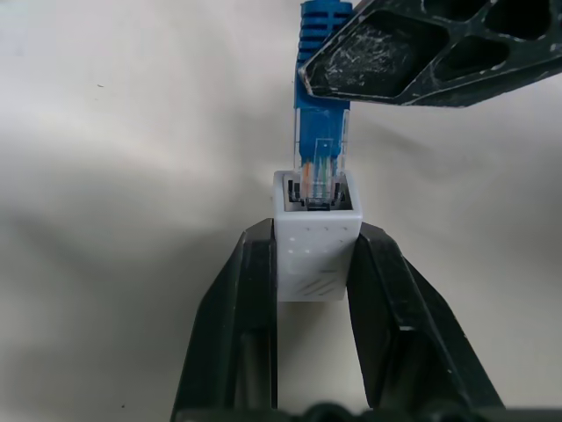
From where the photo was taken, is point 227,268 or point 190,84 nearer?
point 227,268

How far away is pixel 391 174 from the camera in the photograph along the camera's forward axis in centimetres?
12.6

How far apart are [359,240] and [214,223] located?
0.155ft

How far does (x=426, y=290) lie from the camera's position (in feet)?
0.22

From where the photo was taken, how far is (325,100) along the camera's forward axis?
7.3cm

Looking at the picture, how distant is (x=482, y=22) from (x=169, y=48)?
0.12m

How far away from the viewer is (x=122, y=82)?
12.8 centimetres

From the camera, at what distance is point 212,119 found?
0.13m

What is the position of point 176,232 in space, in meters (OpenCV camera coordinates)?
(-0.032, 0.006, 0.106)

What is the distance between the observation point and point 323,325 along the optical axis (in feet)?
0.31

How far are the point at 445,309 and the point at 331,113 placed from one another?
4.5 centimetres

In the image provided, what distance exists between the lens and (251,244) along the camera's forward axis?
78 millimetres

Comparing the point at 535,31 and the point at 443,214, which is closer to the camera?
the point at 535,31

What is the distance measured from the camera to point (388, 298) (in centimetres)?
6.5

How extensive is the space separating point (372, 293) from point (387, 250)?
0.040 feet

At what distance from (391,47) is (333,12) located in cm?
1.4

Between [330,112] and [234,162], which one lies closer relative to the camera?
[330,112]

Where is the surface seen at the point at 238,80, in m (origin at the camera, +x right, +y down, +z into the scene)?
(-0.017, -0.052, 0.135)

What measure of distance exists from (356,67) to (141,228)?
7.7cm

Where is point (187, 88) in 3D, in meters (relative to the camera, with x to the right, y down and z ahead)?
(-0.036, -0.047, 0.131)

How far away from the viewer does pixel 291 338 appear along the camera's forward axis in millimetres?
91
